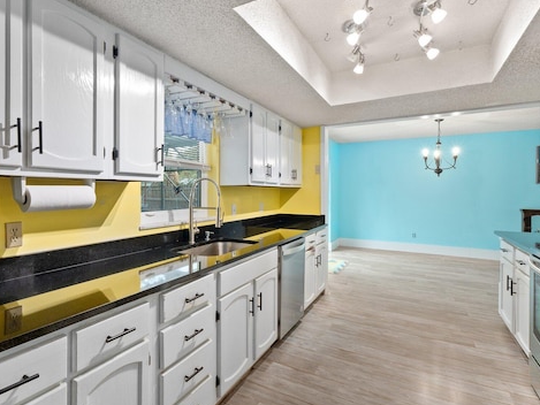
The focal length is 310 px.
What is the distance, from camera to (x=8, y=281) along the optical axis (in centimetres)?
131

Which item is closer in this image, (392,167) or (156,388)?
(156,388)

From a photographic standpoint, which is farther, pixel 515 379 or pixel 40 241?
pixel 515 379

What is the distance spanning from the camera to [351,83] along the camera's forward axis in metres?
3.28

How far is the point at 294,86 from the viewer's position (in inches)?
107

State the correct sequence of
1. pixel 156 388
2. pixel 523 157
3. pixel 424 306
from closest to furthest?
pixel 156 388 < pixel 424 306 < pixel 523 157

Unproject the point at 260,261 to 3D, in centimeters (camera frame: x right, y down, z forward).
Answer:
(-8, 43, 231)

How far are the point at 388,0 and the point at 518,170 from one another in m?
5.55

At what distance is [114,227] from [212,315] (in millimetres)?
814

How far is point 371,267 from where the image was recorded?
5.55 meters

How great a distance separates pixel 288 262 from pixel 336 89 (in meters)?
1.88

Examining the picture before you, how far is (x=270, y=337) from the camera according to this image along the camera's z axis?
99.3 inches

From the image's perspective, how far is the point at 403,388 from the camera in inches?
89.9

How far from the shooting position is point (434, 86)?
299 centimetres

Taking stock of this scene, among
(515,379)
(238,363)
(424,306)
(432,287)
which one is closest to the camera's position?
(238,363)

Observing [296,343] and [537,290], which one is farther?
[296,343]

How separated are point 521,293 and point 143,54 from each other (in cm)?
325

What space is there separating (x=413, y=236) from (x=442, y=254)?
23.0 inches

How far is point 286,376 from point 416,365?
1016 millimetres

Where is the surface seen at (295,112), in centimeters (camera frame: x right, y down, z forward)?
(27, -103, 358)

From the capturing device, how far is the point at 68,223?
161 centimetres

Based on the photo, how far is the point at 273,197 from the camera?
426 cm

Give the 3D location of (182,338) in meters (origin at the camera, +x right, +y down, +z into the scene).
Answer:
(-0.44, 0.67, 1.55)
